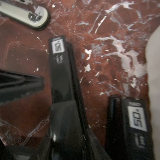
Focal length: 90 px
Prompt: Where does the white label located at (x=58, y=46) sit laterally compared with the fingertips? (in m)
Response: 0.011 m to the left.

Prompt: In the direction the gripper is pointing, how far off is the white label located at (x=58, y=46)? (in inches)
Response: 2.2 in.

